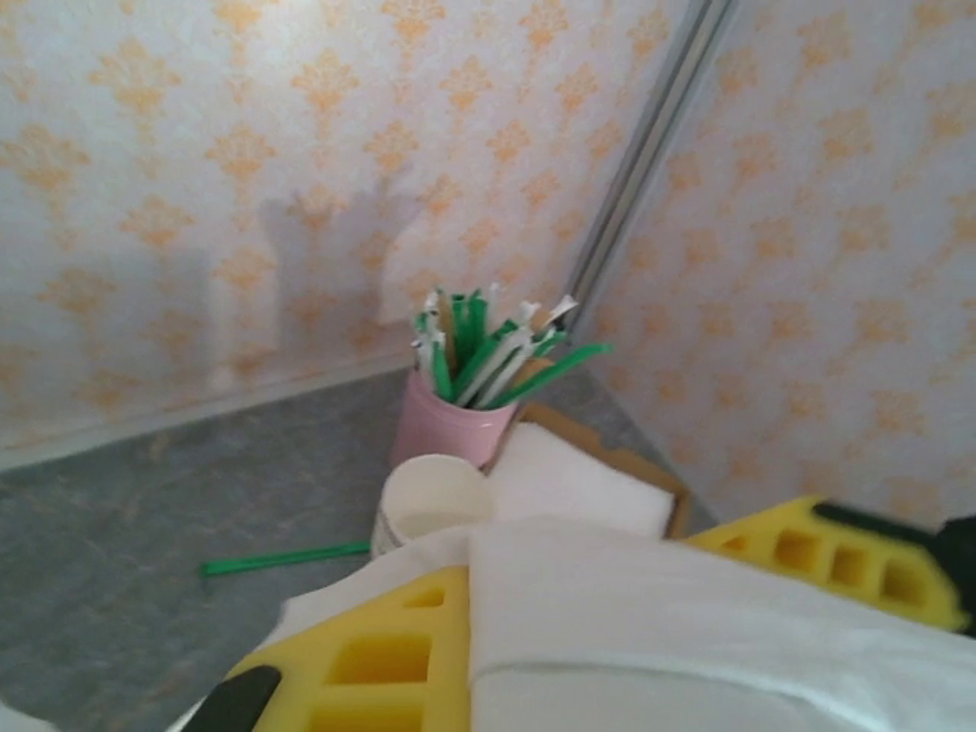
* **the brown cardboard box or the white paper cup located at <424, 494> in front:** The white paper cup
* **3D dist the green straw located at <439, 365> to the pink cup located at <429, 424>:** 77 mm
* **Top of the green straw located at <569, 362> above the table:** 240 mm
